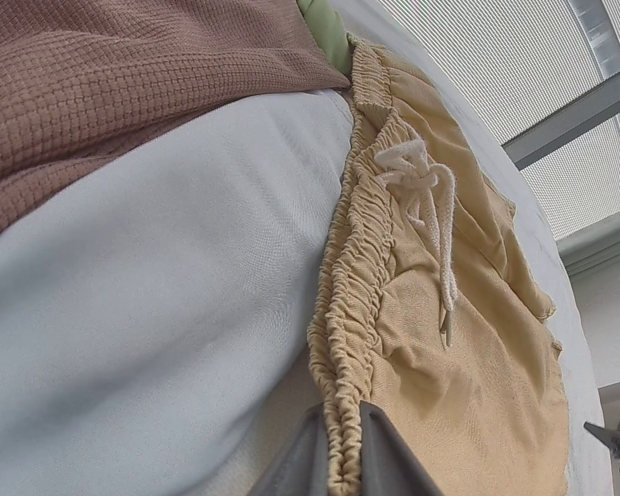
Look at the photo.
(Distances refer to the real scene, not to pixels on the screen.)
the spot at column 536, row 347 / the spot at column 343, row 128 distance - 28.6 cm
closer: the spot at column 343, row 128 or the spot at column 405, row 309 - the spot at column 405, row 309
the spot at column 319, row 426 camera distance - 7.2 cm
further back: the spot at column 377, row 14 or the spot at column 547, row 146 - the spot at column 547, row 146
